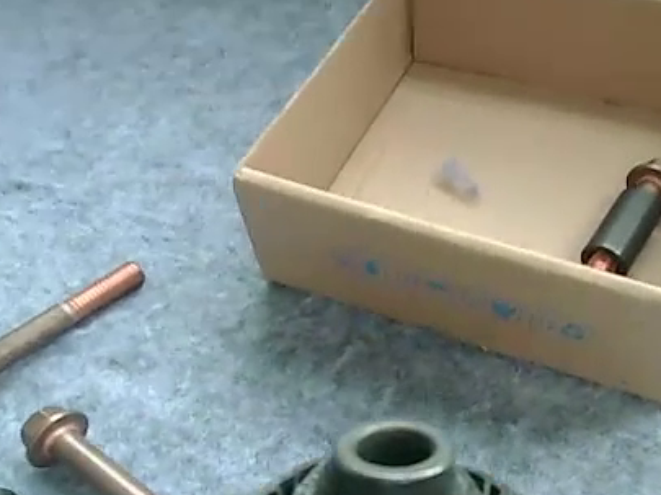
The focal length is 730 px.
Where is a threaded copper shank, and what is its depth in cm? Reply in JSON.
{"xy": [119, 281], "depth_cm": 26.6}
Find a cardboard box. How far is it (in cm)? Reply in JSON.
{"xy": [544, 79], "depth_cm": 32.9}
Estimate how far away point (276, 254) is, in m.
0.253
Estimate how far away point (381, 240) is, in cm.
22.5
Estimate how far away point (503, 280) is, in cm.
21.8
